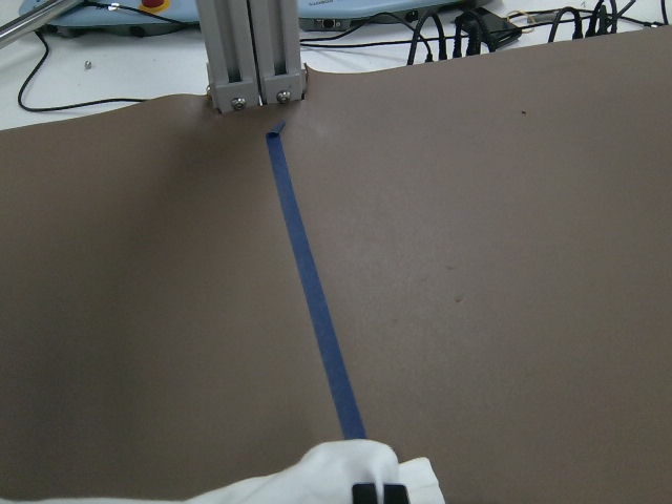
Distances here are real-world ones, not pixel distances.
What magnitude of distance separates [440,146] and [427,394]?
179 millimetres

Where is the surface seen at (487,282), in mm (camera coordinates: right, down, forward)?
(84, 18, 270)

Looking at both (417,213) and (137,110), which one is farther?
(137,110)

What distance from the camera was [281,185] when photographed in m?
0.32

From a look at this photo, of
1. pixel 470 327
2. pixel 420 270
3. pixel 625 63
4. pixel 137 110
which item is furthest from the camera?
pixel 625 63

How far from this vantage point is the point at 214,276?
273 millimetres

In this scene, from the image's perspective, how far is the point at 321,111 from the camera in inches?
14.13

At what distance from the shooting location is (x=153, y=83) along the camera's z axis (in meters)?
0.56

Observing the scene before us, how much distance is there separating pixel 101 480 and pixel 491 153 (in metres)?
0.29

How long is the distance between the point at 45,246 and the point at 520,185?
0.968ft

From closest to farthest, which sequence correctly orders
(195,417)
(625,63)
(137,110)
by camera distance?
(195,417) → (137,110) → (625,63)

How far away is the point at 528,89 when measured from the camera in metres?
0.38

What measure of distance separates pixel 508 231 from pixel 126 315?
0.22 meters

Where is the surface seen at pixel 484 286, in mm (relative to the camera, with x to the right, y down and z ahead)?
(82, 20, 269)

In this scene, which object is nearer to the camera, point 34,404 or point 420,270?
point 34,404

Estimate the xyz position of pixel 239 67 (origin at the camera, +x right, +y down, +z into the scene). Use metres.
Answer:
(-0.066, -0.124, 0.328)

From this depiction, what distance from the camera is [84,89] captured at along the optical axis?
0.55 m

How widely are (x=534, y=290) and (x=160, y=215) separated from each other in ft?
0.74

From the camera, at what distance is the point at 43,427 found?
0.730 ft

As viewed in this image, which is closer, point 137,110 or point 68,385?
point 68,385

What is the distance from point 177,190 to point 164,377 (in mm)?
127

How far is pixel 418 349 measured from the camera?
9.70 inches

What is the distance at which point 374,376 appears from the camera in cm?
23.7
